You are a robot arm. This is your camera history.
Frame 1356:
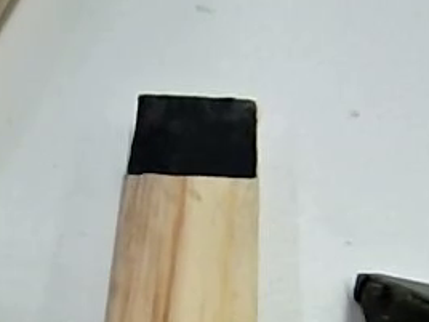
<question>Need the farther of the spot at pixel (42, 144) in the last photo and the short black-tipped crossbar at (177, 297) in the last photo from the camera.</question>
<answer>the spot at pixel (42, 144) in the last photo</answer>
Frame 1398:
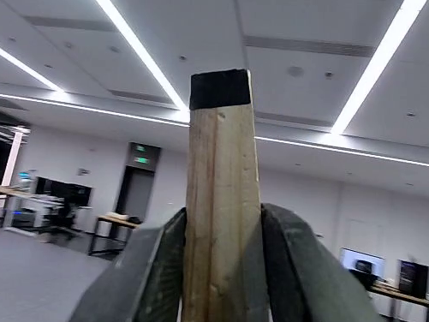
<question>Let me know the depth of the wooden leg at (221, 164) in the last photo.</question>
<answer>98 mm</answer>
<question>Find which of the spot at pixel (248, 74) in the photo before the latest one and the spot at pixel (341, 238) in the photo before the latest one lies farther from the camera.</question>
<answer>the spot at pixel (248, 74) in the photo before the latest one</answer>
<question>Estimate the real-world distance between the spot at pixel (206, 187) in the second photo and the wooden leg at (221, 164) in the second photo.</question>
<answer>11 mm</answer>
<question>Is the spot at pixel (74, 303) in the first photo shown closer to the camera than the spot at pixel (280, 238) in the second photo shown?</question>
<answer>nope</answer>
